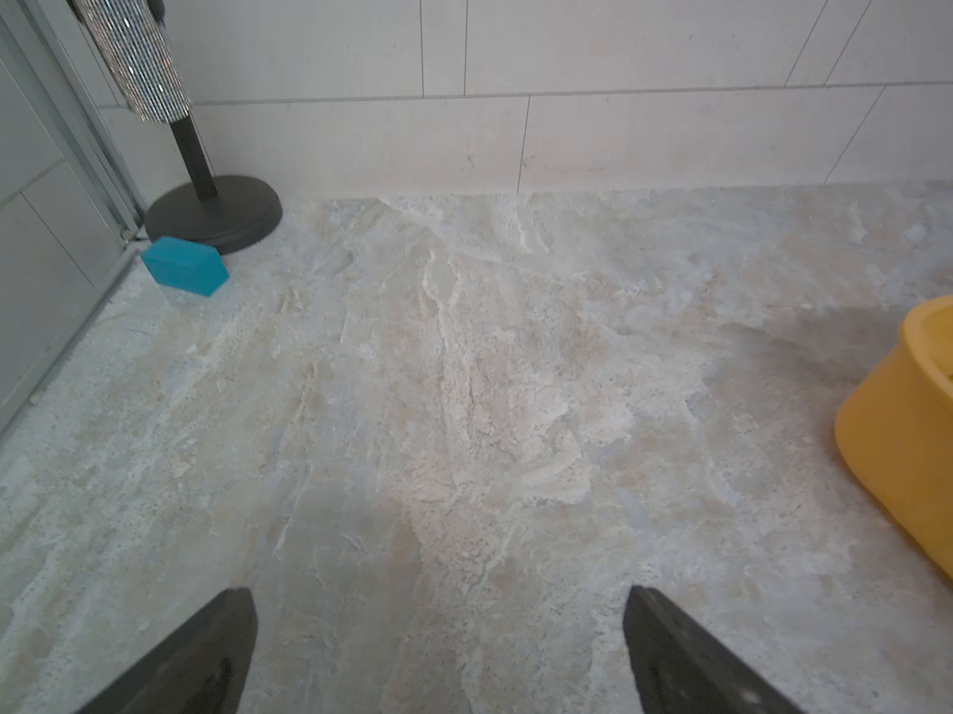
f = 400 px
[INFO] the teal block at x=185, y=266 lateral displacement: left 185mm
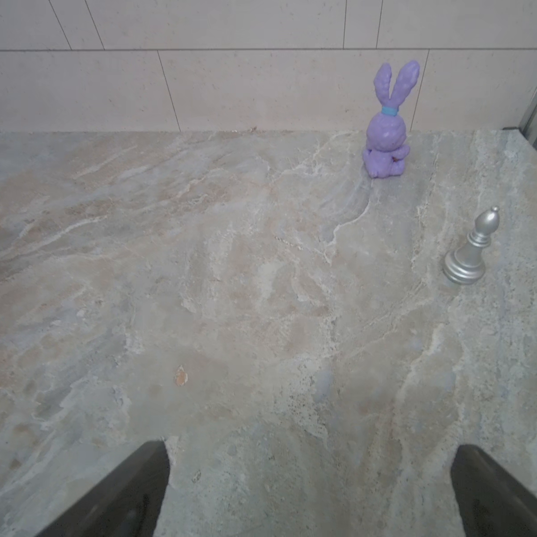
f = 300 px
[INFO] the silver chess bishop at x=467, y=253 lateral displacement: right 111mm
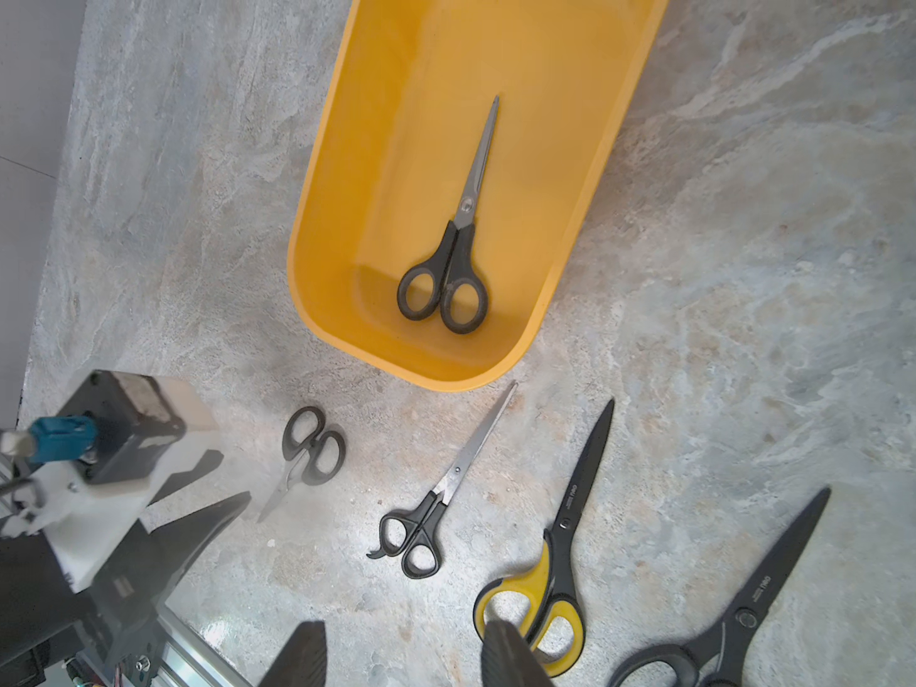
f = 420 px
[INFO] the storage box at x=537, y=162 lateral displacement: right 85mm
